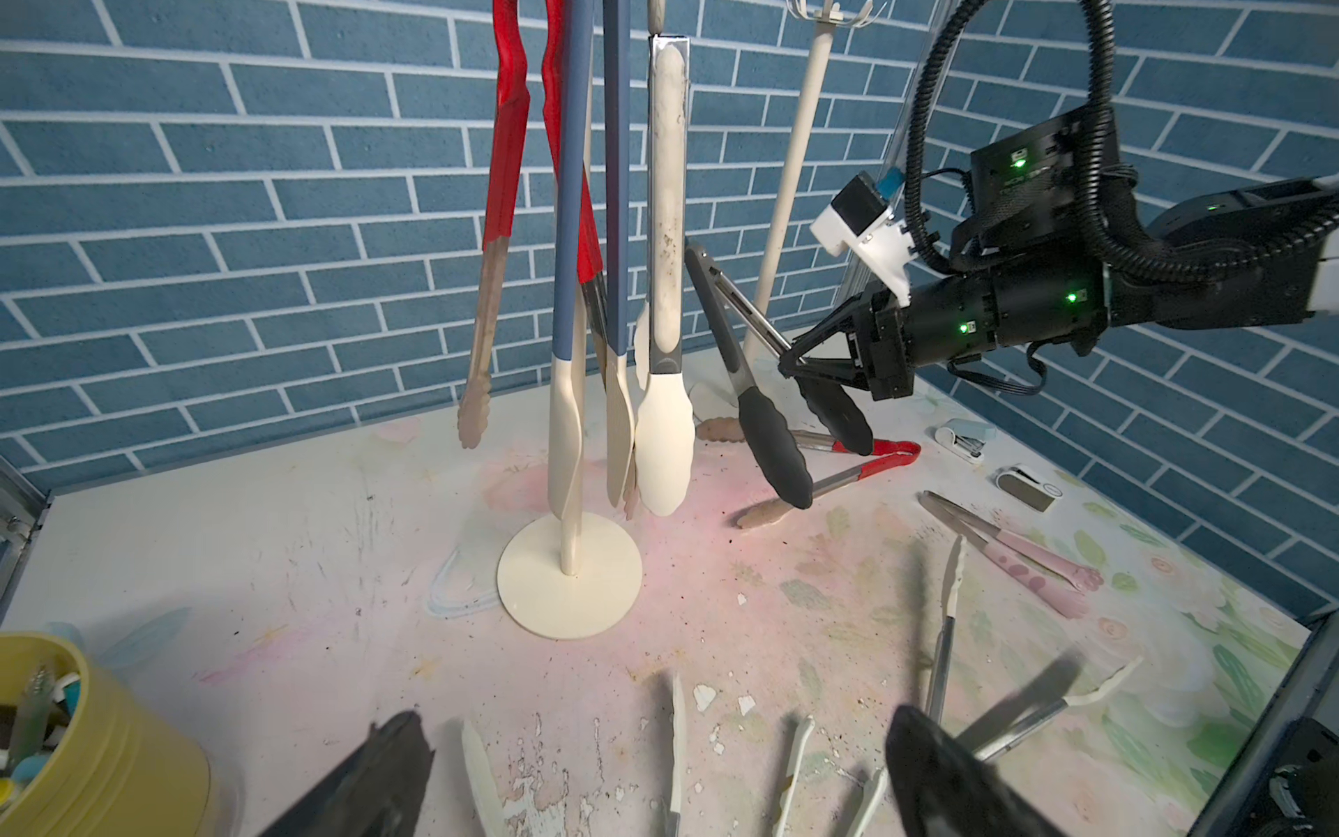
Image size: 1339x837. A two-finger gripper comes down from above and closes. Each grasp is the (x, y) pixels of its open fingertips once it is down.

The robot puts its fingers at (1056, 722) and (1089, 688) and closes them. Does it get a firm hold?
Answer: No

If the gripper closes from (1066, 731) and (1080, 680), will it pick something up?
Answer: No

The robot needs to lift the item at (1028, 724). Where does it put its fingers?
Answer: [[1039, 691], [1072, 729]]

